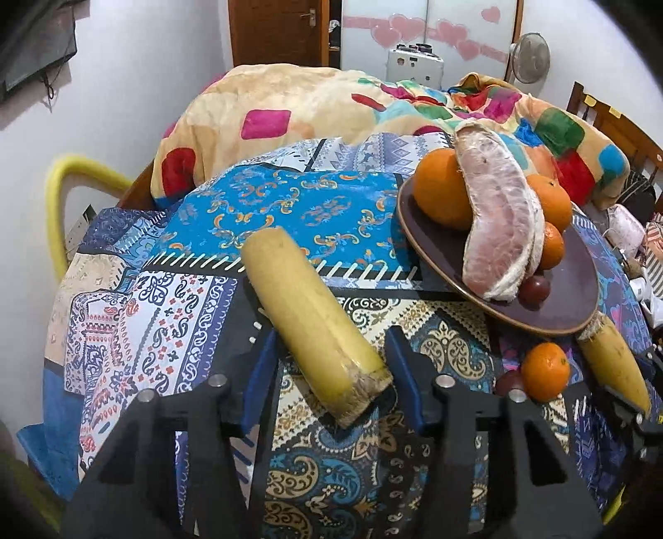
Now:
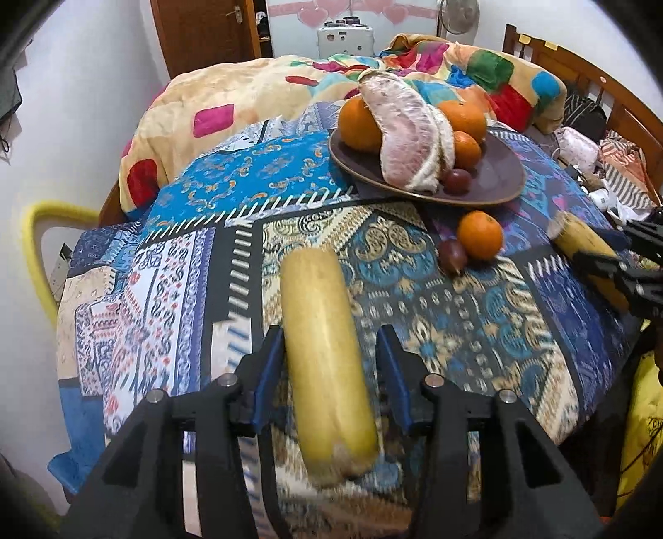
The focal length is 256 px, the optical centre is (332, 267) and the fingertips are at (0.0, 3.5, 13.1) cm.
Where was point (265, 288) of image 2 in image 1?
[285, 391]
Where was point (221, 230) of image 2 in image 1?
[243, 286]
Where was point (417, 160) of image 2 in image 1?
[505, 262]
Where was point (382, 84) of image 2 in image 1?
[484, 146]
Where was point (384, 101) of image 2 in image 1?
[484, 171]
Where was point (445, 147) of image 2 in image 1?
[535, 246]
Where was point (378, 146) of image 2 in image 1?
[457, 225]
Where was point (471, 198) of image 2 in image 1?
[546, 317]
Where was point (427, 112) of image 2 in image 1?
[528, 197]
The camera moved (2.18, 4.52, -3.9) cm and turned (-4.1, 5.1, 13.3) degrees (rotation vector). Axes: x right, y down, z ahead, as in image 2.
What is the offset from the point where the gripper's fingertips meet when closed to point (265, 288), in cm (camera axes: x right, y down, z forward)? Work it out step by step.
Match in image 1: (285, 391)
Lens distortion: too large to triangulate
Depth by eye ≈ 15.6 cm
Right of the camera = (x − centre x) × depth / focal length = (265 − 332) × 15.6 / 256 = -4.1 cm
Down from the camera = (y − centre y) × depth / focal length = (288 − 267) × 15.6 / 256 = 1.3 cm
From the fingertips = (right, down, depth) − fingertips = (-4.1, 1.3, 15.6) − (0.0, 3.5, 13.1) = (-4.1, -2.2, 2.5) cm
Between the fingers? no
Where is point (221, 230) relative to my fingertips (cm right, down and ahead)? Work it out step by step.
Match in image 1: (243, 286)
Lens distortion: too large to triangulate
Depth by eye ≈ 19.2 cm
Right of the camera ≈ -9.0 cm
Down from the camera ≈ -3.0 cm
From the fingertips = (right, down, depth) − fingertips = (-9.0, -3.0, 19.2) − (0.0, 3.5, 13.1) = (-9.0, -6.5, 6.1) cm
Between the fingers? no
